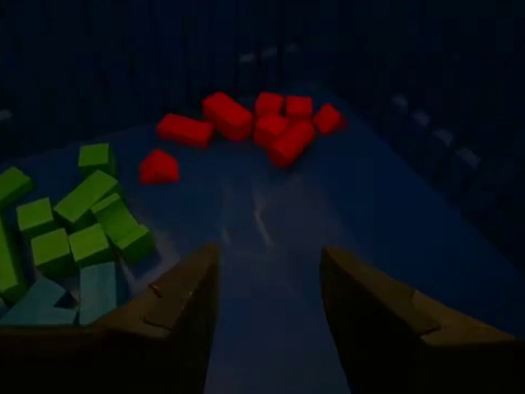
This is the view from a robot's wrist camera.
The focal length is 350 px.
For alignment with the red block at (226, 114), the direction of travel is left.
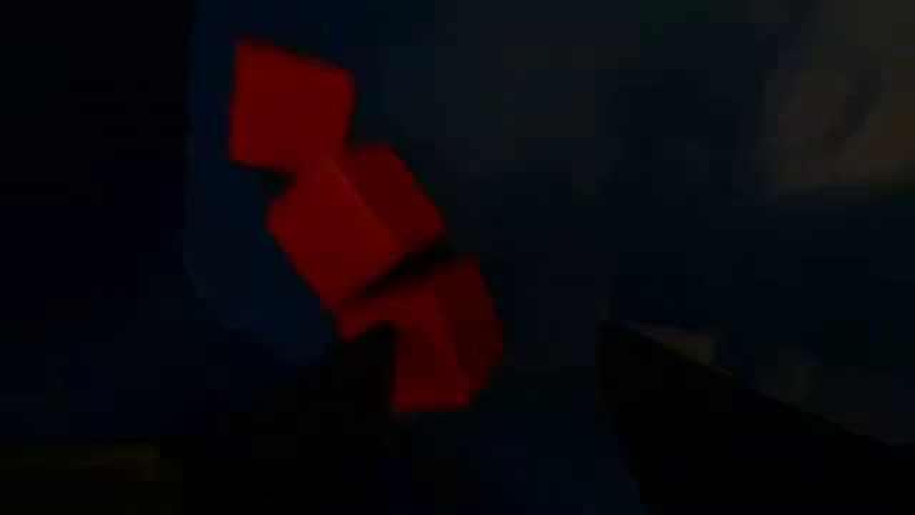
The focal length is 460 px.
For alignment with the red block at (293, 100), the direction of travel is left.
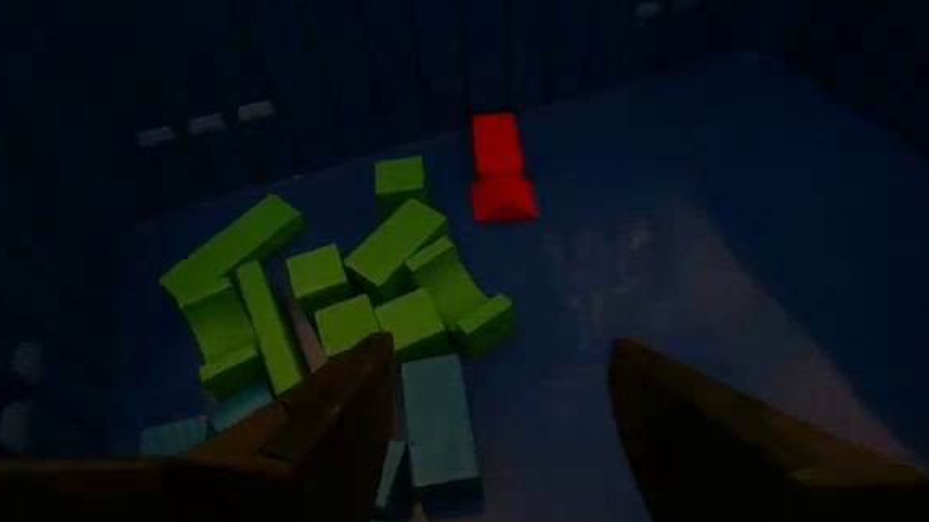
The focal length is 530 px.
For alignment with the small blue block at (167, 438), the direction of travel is left.
